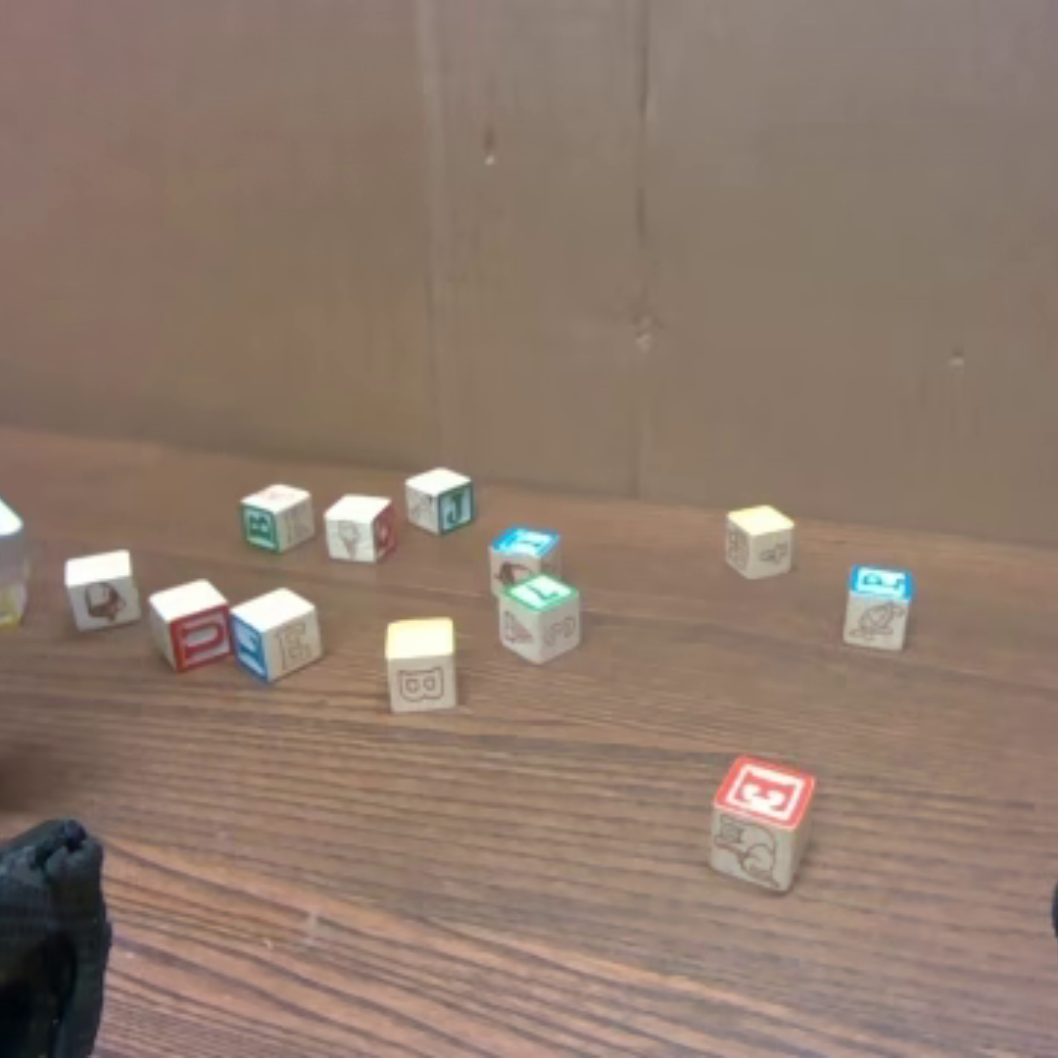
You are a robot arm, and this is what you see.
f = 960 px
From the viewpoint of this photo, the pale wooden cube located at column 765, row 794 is 33.5cm away.
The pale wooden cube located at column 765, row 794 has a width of 3.2cm.
